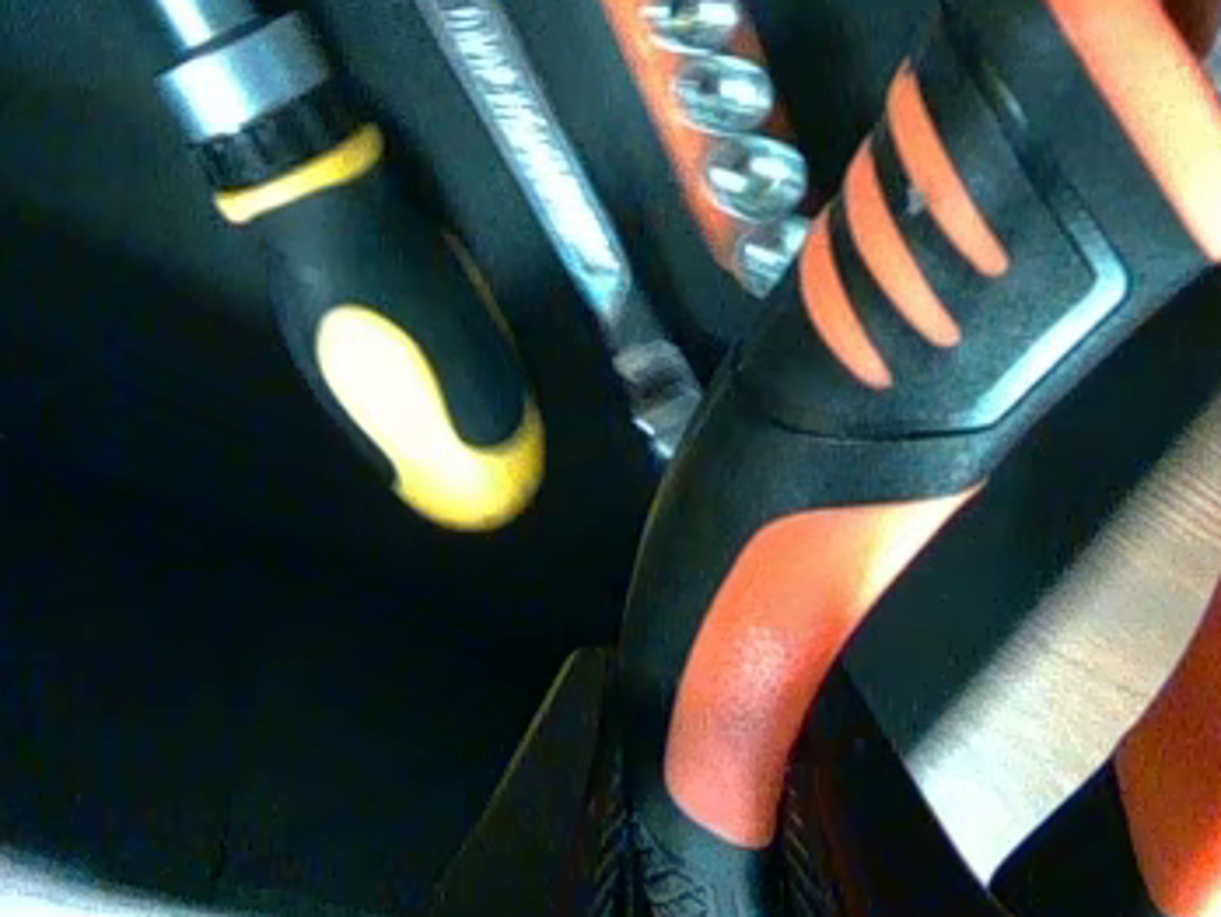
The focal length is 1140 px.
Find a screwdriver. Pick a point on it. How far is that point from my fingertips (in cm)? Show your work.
Where the fingertips would meet: pixel (704, 710), depth ≈ 9.5 cm
Screwdriver: pixel (400, 341), depth ≈ 16.8 cm
Forward = object depth − fingertip depth = 16.8 − 9.5 = 7.3 cm
Right of the fingertips ≈ -4.6 cm
Down from the fingertips ≈ -2.9 cm
Distance = √(forward² + right² + down²) = √(7.3² + (-4.6)² + (-2.9)²) = 9.1 cm
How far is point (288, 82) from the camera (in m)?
0.16
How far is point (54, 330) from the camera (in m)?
0.18
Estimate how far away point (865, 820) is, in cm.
6.4
